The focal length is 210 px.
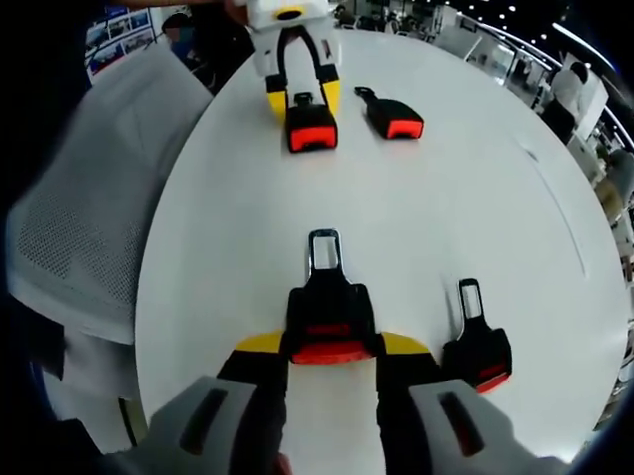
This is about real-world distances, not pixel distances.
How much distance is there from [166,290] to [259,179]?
0.435 ft

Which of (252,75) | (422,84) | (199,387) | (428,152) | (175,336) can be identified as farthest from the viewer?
(252,75)

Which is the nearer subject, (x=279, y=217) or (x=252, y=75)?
(x=279, y=217)

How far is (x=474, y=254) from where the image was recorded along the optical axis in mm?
142

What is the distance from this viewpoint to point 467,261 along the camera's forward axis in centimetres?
14.0

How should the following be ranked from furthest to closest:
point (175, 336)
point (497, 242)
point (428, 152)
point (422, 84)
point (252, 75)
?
point (252, 75)
point (422, 84)
point (428, 152)
point (497, 242)
point (175, 336)

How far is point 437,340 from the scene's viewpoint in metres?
0.12

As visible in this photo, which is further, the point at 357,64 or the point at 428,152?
the point at 357,64

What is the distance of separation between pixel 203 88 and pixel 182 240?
35.0cm

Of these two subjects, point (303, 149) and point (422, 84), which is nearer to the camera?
point (303, 149)

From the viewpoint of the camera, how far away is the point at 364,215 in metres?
0.17

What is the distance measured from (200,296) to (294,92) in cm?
32.5

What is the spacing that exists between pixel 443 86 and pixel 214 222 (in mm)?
539

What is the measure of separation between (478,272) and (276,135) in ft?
0.82

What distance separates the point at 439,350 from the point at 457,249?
0.270ft

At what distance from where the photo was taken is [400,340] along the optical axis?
0.297 ft

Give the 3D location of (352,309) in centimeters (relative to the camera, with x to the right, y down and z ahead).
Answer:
(2.0, 4.1, 11.6)

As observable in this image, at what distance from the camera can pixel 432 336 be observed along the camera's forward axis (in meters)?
0.12

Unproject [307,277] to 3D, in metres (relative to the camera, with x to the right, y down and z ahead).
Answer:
(-0.007, 0.027, 0.143)

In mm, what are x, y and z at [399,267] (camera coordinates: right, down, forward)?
(59, 21, 142)

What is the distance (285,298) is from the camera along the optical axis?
0.449 feet

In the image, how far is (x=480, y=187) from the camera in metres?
0.18

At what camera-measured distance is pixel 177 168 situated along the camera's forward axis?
217mm
